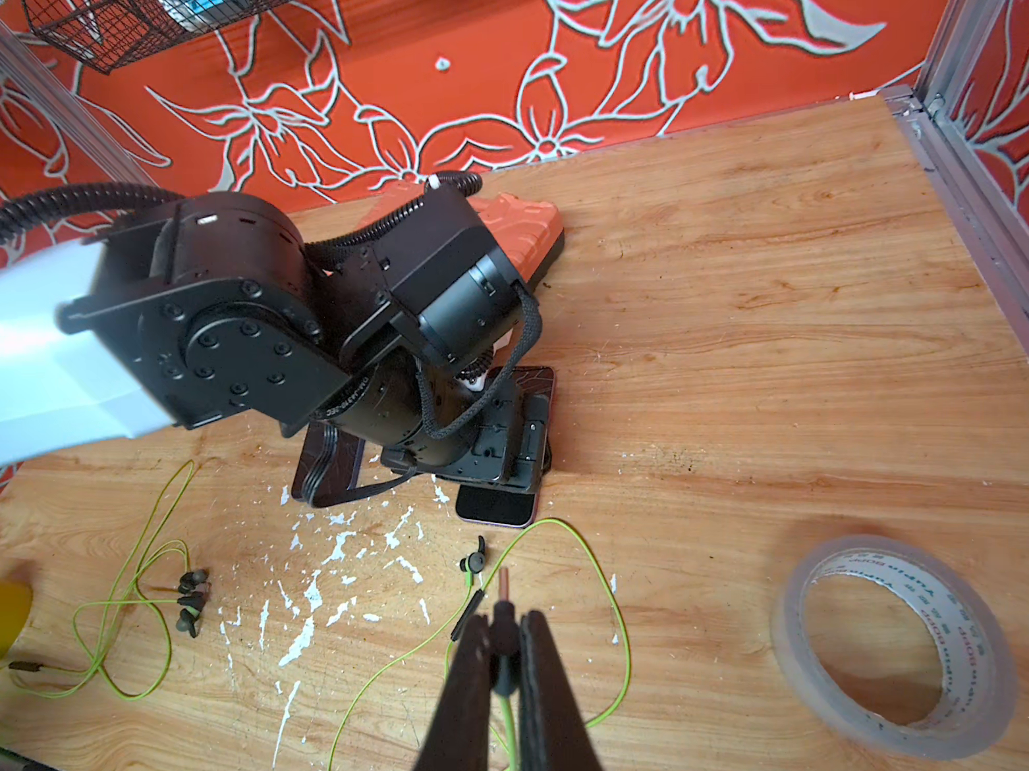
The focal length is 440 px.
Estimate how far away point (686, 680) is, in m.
0.280
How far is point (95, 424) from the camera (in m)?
0.172
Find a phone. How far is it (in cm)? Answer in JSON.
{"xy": [487, 505], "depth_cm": 37.8}
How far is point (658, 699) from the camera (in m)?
0.280
